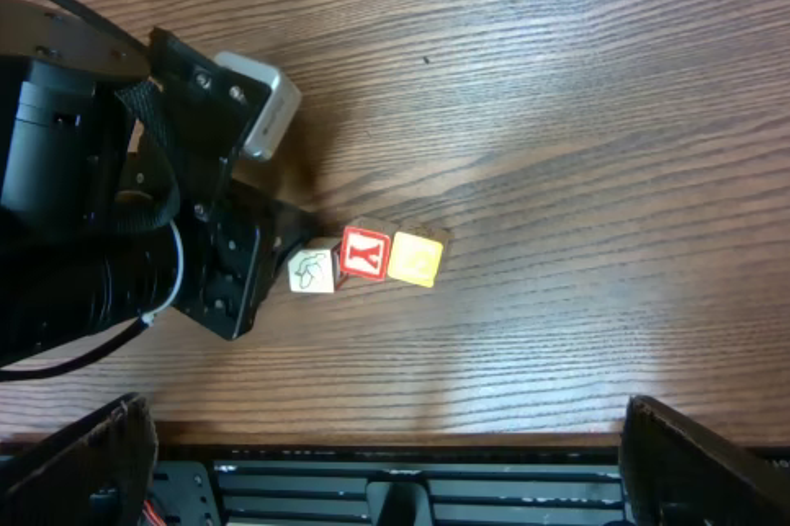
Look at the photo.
**Question:** How much is the width of the red-K block located at column 365, row 245, in metres?
**Answer:** It's about 0.029 metres across.

**Question:** depth of the red-K block located at column 365, row 245
(in metres)
**Answer:** Looks like 0.321 metres.

